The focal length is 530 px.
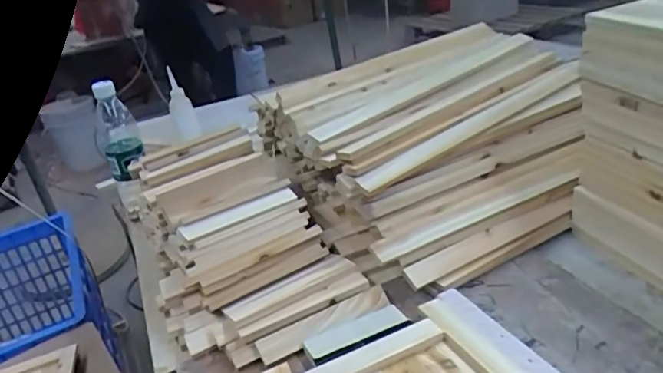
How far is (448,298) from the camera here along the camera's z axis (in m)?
0.588

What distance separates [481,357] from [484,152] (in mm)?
297

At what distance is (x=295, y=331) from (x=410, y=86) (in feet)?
1.273

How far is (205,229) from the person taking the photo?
642 mm

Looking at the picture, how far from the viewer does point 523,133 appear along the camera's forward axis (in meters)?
0.738

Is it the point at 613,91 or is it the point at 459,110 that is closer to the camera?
the point at 613,91

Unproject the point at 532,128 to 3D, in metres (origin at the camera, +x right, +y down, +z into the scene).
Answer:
(0.288, -0.083, 0.752)

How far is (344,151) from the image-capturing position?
0.626 meters

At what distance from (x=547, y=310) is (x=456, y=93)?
1.140 ft

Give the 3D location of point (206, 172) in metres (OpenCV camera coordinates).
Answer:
(-0.176, -0.020, 0.742)

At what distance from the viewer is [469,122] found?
2.331ft

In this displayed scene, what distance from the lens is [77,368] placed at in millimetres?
1013

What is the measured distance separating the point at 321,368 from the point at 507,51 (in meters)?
0.623

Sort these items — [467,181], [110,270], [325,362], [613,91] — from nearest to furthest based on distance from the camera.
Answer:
[325,362] → [613,91] → [467,181] → [110,270]

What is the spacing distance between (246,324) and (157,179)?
0.928ft

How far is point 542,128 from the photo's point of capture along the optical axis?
75.8cm

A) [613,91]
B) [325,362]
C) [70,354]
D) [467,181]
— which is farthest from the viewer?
[70,354]

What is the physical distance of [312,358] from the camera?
20.93 inches

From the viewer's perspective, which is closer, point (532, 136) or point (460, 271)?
point (460, 271)

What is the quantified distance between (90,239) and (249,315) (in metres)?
1.757

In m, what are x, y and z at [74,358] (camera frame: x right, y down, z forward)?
(-0.499, 0.332, 1.019)

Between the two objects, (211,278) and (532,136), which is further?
(532,136)

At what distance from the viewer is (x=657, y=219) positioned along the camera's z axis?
0.569 m
